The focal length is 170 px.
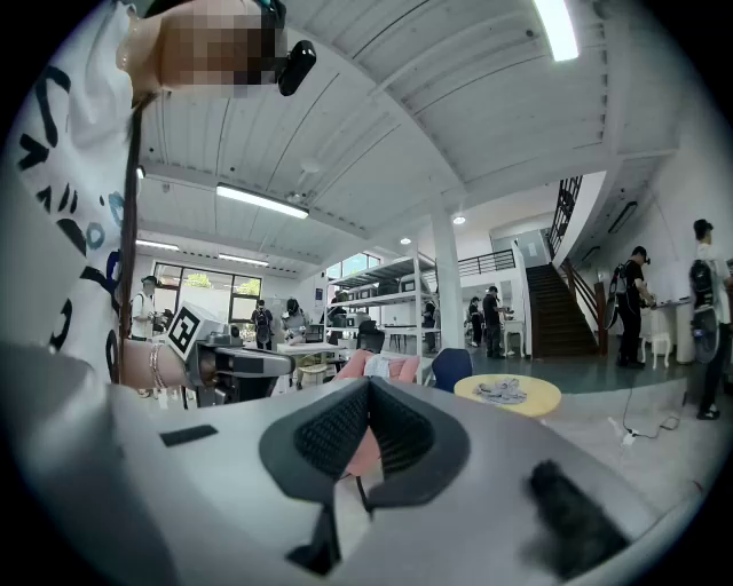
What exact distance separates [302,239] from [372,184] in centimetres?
219.5

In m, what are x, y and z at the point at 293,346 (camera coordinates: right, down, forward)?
(-1.154, 0.817, 2.384)

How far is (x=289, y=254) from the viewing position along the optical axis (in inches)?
163.36

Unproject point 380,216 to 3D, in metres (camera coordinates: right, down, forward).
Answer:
(0.171, -1.327, 2.914)

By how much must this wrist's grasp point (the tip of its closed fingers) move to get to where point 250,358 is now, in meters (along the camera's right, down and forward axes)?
(-0.148, 0.033, 0.080)

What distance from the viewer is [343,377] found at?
135.3 cm

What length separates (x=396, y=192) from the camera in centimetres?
228.6

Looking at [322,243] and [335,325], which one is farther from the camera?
[322,243]

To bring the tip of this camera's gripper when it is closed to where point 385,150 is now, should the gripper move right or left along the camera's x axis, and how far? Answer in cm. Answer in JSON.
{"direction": "right", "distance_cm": 16.2}

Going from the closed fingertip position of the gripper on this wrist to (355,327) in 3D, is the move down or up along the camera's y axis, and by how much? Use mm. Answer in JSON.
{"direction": "down", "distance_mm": 519}

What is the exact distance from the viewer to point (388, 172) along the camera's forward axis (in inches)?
75.06

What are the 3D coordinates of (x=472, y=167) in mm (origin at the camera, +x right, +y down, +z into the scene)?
(1257, -1542, 1689)

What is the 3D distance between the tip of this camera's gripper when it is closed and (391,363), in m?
1.330

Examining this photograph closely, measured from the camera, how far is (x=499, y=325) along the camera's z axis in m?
3.120

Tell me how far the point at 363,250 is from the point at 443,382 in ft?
9.361

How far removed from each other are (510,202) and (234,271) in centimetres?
1050.8

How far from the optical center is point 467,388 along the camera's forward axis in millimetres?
860

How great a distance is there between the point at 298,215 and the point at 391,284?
1594 mm

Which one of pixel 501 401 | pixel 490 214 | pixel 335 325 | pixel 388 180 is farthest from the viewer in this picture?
pixel 490 214

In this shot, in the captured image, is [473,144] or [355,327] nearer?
[473,144]

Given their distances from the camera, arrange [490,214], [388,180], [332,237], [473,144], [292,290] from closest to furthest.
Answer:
[473,144]
[388,180]
[332,237]
[292,290]
[490,214]

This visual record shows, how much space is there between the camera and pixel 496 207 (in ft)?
20.302

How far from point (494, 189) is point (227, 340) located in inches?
104.96

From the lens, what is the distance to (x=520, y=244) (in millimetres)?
6248

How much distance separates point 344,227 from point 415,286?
5.853 ft

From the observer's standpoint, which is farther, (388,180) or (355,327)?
(355,327)

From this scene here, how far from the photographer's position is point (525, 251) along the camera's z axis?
6.133m
